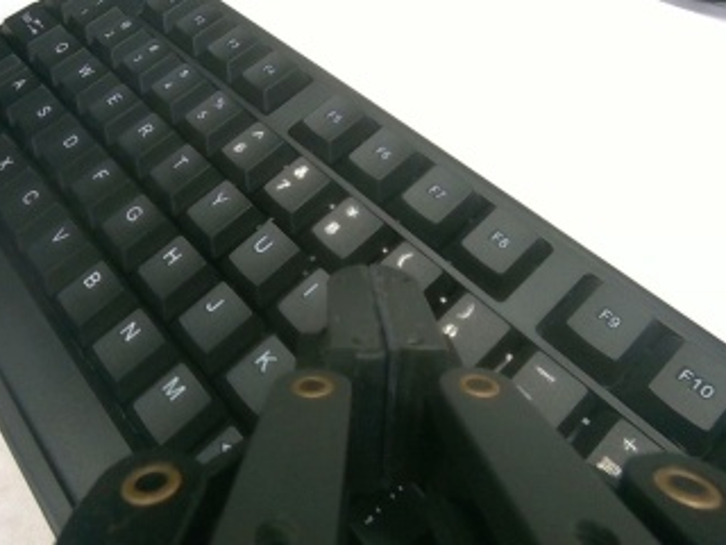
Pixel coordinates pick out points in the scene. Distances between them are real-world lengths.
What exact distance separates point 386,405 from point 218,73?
4.85 inches

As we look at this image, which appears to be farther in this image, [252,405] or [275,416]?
[252,405]

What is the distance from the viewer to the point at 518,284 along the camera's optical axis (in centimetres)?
11.5

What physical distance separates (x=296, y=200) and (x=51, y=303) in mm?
69

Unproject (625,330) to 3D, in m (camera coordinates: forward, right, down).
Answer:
(0.106, 0.054, 0.012)

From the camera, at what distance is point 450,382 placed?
7.0 centimetres

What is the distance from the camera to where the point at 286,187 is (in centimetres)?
12.7

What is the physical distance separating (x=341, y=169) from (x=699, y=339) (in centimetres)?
8.9

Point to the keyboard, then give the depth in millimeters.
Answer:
[184,228], 128 millimeters

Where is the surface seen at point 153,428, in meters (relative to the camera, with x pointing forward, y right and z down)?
(0.102, -0.045, 0.033)

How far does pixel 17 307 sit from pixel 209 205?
5.5cm

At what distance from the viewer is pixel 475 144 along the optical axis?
0.16m

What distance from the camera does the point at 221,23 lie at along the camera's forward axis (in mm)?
159

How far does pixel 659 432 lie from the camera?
0.10 m

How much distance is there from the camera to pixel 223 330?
4.35 inches

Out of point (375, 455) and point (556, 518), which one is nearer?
point (556, 518)

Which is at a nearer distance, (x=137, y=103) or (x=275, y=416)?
(x=275, y=416)

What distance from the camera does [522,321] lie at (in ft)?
0.36
